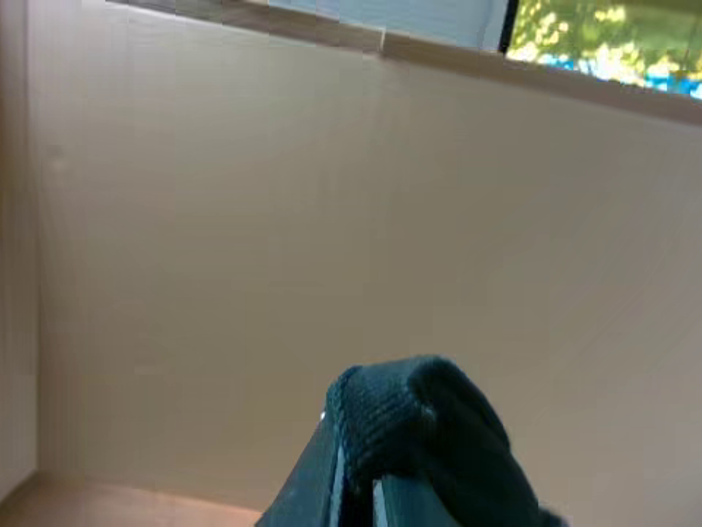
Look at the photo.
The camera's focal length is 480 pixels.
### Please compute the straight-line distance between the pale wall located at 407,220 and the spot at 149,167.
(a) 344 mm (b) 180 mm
a

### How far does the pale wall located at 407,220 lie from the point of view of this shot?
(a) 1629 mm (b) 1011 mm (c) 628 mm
c

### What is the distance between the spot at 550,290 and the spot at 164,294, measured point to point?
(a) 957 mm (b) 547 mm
b

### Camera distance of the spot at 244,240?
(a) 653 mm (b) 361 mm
a

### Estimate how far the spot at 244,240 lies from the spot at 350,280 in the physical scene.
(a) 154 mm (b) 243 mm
a

